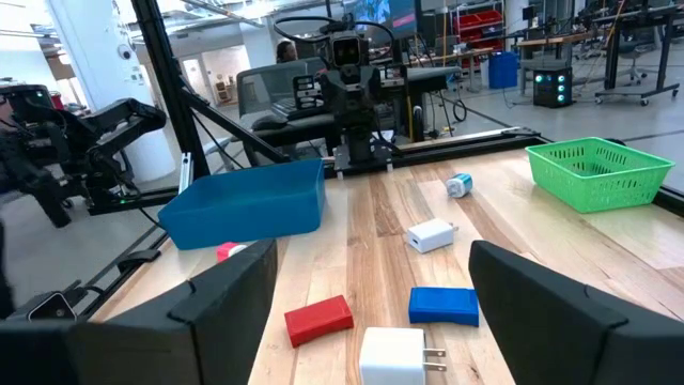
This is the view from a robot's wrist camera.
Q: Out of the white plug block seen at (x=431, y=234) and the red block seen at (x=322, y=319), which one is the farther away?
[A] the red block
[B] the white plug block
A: B
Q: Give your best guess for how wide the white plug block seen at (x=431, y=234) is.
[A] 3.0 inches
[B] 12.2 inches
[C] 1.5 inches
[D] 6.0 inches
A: C
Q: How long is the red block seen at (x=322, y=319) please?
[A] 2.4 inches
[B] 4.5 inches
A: A
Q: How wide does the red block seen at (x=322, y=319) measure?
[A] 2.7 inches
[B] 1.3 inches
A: B
